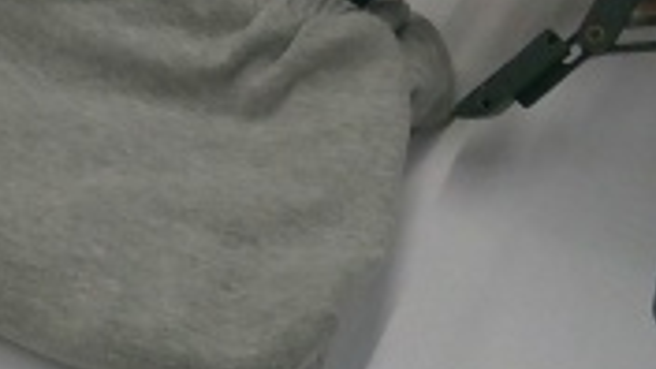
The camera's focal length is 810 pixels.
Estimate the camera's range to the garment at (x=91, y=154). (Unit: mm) About 241 mm.
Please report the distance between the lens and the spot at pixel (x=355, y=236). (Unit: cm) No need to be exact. About 23 cm.
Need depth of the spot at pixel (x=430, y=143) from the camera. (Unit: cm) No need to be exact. About 30 cm.
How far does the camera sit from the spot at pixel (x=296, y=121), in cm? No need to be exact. About 26 cm.
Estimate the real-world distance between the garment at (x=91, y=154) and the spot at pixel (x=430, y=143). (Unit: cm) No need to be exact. About 12 cm.
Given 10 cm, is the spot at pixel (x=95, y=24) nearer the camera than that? No.
